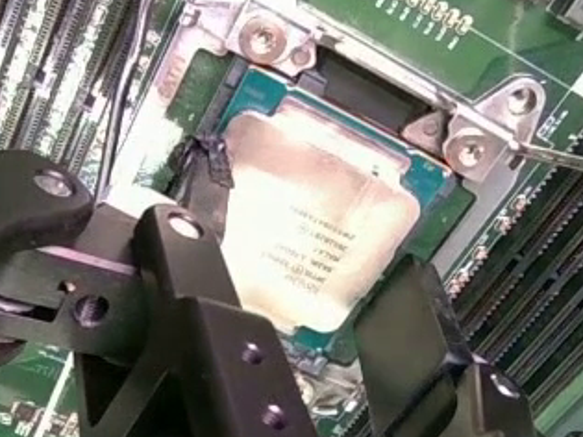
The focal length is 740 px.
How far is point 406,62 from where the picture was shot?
0.148 meters

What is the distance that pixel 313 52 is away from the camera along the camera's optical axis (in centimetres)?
14.4

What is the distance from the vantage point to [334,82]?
148 millimetres

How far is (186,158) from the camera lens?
14.9 cm

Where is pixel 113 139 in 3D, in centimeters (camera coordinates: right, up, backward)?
(-3.6, 1.6, -15.0)

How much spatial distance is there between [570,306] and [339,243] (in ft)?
0.193

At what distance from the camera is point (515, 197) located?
161 millimetres

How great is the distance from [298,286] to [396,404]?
0.042 m

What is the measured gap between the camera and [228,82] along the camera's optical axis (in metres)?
0.146

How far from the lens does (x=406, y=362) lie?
0.436ft

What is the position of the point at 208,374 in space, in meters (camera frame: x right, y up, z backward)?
(-0.009, -0.017, -0.080)

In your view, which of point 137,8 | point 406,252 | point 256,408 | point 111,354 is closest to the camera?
point 256,408

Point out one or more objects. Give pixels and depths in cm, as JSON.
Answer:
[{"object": "cpu", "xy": [315, 208], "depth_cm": 15.3}]

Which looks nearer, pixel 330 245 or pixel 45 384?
pixel 330 245

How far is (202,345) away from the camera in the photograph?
0.083 metres

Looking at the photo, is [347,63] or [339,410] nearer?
[347,63]

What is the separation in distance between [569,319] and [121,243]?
112mm

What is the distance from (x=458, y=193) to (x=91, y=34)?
0.082 meters
